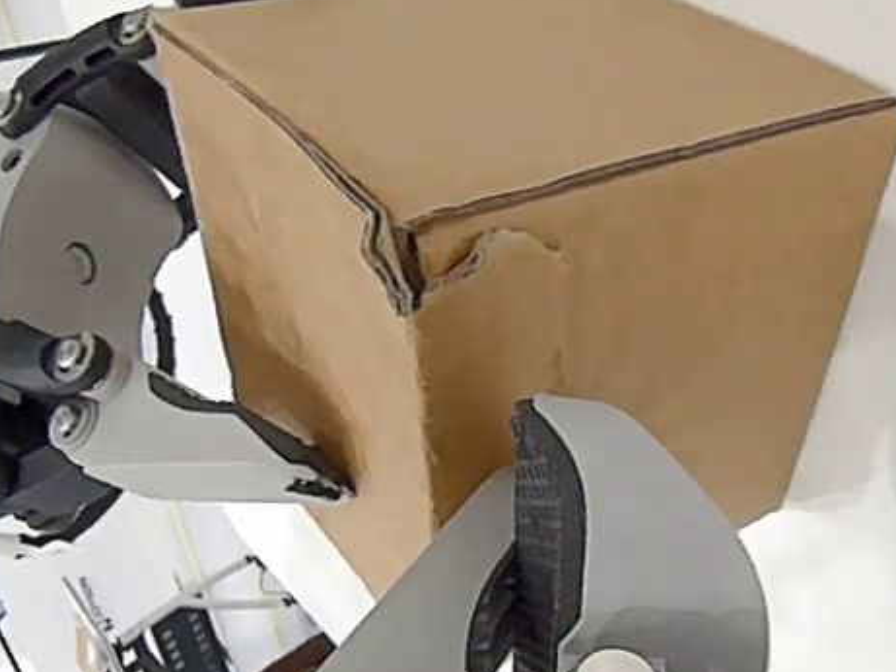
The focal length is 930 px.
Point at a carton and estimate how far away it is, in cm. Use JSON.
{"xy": [562, 237], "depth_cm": 11.2}
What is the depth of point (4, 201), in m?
0.170
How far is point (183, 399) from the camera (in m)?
0.153
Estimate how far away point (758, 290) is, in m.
0.136
